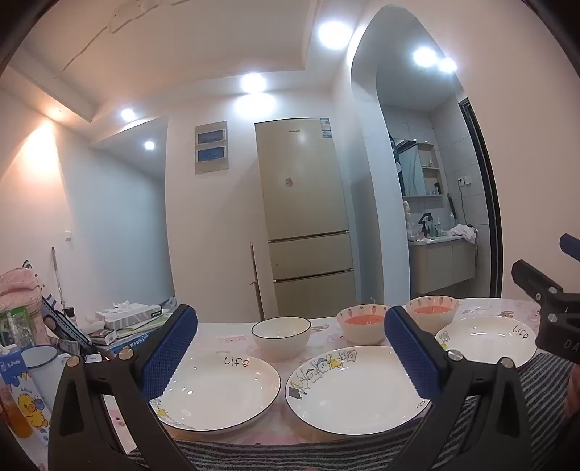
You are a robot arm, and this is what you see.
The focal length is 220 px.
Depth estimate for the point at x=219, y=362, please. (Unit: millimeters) 363 mm
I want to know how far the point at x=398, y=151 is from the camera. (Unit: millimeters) 1941 mm
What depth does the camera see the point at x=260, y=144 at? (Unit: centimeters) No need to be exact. 135 cm
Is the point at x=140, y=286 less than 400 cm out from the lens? yes
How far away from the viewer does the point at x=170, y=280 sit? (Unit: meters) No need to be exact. 3.70 m
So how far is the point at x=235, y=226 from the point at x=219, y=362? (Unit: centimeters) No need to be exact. 153 cm
